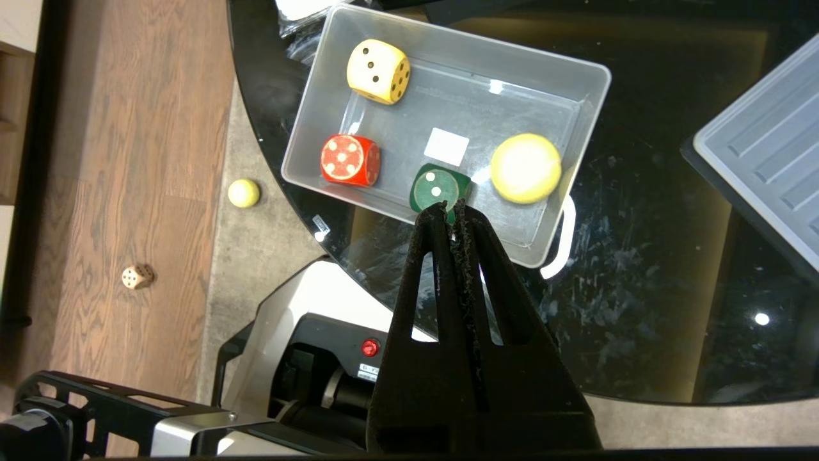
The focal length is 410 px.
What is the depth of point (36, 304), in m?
1.190
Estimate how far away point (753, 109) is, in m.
0.365
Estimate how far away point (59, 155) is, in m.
1.126
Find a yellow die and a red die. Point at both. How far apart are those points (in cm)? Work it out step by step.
Yellow die: at (379, 63), depth ≈ 39.6 cm
Red die: at (350, 152), depth ≈ 40.8 cm
Gap in the image plane ≈ 8.9 cm
Depth gap = 40.8 − 39.6 = 1.2 cm
Straight-line distance = √(gap in the image plane² + depth gap²) = √(8.9² + 1.2²) = 9.0 cm
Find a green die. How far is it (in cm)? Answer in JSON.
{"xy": [442, 184], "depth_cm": 38.9}
